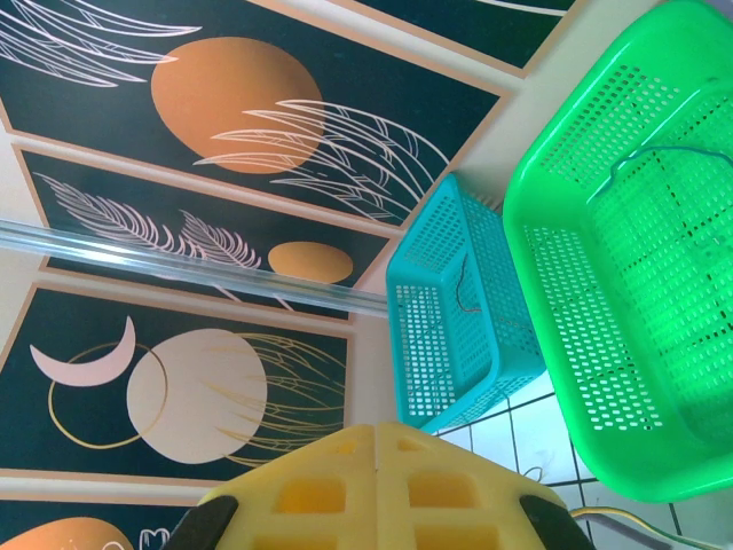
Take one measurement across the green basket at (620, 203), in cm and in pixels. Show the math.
True size ~ 40.0 cm
Opposite edges: (618, 38), (618, 492)
Size in the image = 492 - 38 = 454 px
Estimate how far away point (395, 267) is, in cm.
85.2
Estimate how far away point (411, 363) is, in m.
0.75
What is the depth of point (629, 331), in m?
0.45
